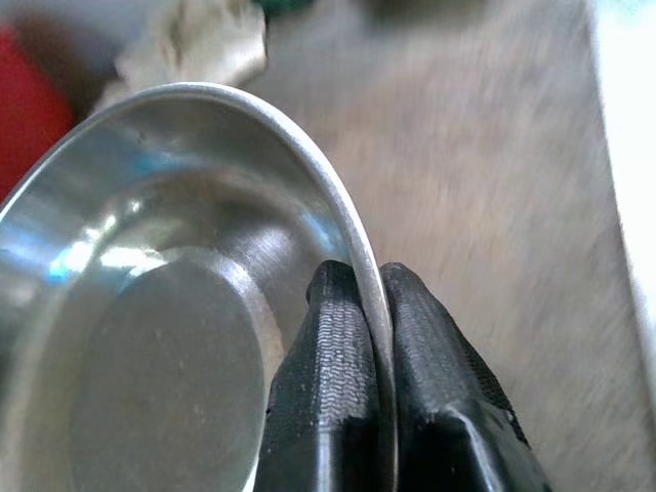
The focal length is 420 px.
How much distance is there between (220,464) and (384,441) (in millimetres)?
78

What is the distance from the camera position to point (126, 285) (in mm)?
169

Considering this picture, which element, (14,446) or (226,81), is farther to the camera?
(226,81)

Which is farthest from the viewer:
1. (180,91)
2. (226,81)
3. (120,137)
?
(226,81)

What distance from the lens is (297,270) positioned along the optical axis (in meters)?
0.129

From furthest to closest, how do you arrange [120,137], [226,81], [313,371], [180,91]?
1. [226,81]
2. [120,137]
3. [180,91]
4. [313,371]

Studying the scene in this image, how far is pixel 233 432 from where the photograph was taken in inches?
4.87

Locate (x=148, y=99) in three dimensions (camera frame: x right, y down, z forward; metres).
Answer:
(-0.058, -0.045, 0.132)

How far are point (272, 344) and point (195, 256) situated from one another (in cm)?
5.1

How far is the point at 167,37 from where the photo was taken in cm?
40.1

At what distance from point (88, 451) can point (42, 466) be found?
19mm

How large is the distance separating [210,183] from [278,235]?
0.035 m

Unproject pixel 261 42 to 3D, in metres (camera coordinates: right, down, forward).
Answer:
(-0.049, -0.144, 0.304)

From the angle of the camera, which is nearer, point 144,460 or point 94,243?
point 144,460

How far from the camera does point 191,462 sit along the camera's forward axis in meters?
0.129

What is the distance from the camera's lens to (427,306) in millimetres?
74

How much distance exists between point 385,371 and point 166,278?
11.6 cm

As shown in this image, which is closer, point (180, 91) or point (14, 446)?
point (180, 91)

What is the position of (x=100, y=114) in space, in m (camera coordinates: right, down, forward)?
(-0.081, -0.044, 0.146)

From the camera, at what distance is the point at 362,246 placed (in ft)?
0.252

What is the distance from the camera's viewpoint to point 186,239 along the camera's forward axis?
0.159m

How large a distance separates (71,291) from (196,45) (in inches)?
10.58

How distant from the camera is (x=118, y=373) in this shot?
15.5cm
